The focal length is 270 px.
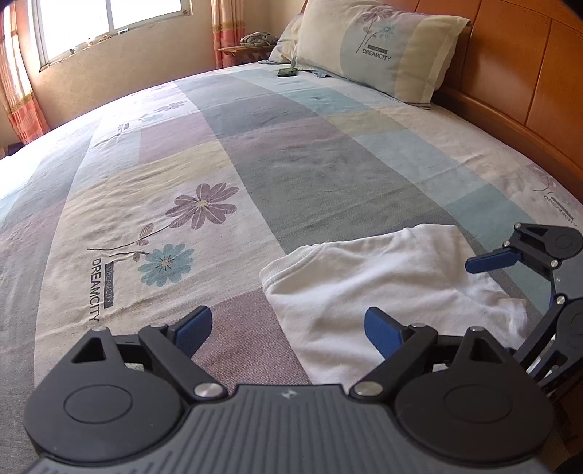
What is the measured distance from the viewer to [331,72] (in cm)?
88.9

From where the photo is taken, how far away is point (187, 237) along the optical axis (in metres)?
0.328

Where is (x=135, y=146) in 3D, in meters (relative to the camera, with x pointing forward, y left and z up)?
(0.524, 0.354, 0.230)

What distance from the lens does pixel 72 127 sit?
812mm

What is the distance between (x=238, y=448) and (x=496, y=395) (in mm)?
61

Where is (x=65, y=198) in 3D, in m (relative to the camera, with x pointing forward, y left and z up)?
(0.406, 0.451, 0.098)

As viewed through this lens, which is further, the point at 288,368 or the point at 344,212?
the point at 344,212

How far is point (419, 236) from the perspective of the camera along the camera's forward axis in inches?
10.45

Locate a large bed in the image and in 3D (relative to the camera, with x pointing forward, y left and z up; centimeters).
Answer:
(254,153), at (45.5, 6.0, 16.3)

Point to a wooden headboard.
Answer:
(510,73)

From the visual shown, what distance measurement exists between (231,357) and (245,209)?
0.202 meters

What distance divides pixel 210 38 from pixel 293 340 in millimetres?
2432

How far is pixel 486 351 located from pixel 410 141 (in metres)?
0.530

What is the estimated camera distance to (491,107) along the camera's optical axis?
0.558 metres

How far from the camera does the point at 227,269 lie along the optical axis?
29.2 cm

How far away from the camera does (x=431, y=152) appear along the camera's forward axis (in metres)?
0.468

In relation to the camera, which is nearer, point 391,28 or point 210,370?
point 210,370

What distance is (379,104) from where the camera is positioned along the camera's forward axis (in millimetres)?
651

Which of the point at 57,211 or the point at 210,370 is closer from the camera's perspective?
the point at 210,370
